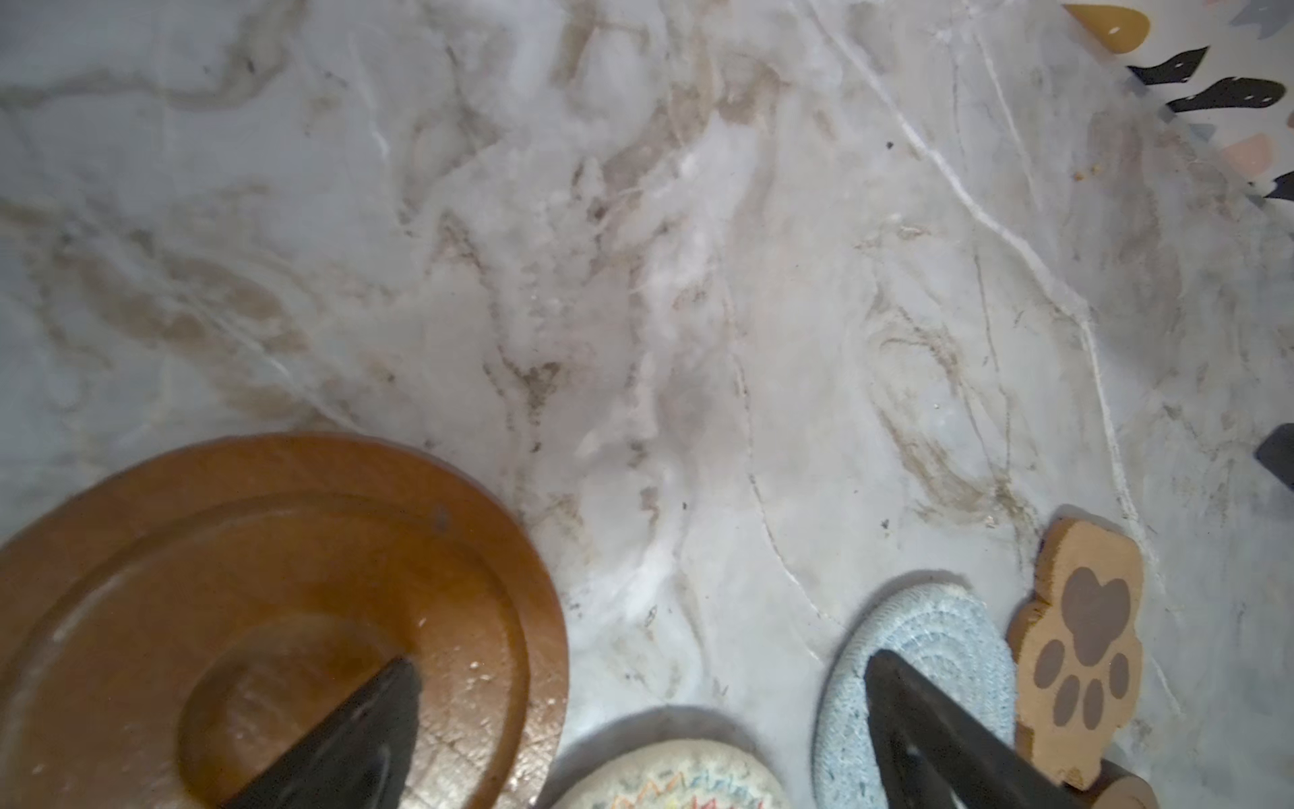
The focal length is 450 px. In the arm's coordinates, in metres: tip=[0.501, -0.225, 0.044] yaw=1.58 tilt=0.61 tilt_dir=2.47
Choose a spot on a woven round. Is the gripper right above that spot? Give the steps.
Woven round: pixel (932, 621)
Where the gripper would land: (583, 624)
Error right in the picture ≈ 0.137 m
Error up in the picture ≈ -0.019 m
Picture right, in the arm's axes = (cos(yaw), sin(yaw)) = (cos(1.58), sin(1.58)) = (-0.009, 1.000)
Picture up, in the arm's axes = (-sin(yaw), cos(yaw)) = (-1.000, -0.009)
Move = error right × picture right + error up × picture up = 0.137 × (-0.009, 1.000) + (-0.019) × (-1.000, -0.009) = (0.018, 0.137) m
New position = tip + move = (0.501, -0.225) + (0.018, 0.137) = (0.519, -0.088) m
Length of the move = √(0.018² + 0.137²) = 0.138 m
Lined up (within 0.02 m)? 0.138 ≥ 0.02, so no
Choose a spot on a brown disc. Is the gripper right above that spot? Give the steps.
Brown disc: pixel (218, 588)
Where the gripper would land: (583, 624)
Error right in the picture ≈ -0.076 m
Error up in the picture ≈ 0.022 m
Picture right, in the arm's axes = (cos(yaw), sin(yaw)) = (cos(1.58), sin(1.58)) = (-0.009, 1.000)
Picture up, in the arm's axes = (-sin(yaw), cos(yaw)) = (-1.000, -0.009)
Move = error right × picture right + error up × picture up = -0.076 × (-0.009, 1.000) + 0.022 × (-1.000, -0.009) = (-0.021, -0.076) m
New position = tip + move = (0.501, -0.225) + (-0.021, -0.076) = (0.480, -0.301) m
Length of the move = √((-0.021)² + (-0.076)²) = 0.079 m
Lined up (within 0.02 m)? 0.079 ≥ 0.02, so no
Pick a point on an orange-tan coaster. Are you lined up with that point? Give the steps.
Orange-tan coaster: pixel (1075, 647)
Where the gripper would land: (583, 624)
Error right in the picture ≈ 0.245 m
Error up in the picture ≈ -0.048 m
Picture right, in the arm's axes = (cos(yaw), sin(yaw)) = (cos(1.58), sin(1.58)) = (-0.009, 1.000)
Picture up, in the arm's axes = (-sin(yaw), cos(yaw)) = (-1.000, -0.009)
Move = error right × picture right + error up × picture up = 0.245 × (-0.009, 1.000) + (-0.048) × (-1.000, -0.009) = (0.046, 0.245) m
New position = tip + move = (0.501, -0.225) + (0.046, 0.245) = (0.547, 0.020) m
Length of the move = √(0.046² + 0.245²) = 0.249 m
Lined up (within 0.02 m)? 0.249 ≥ 0.02, so no
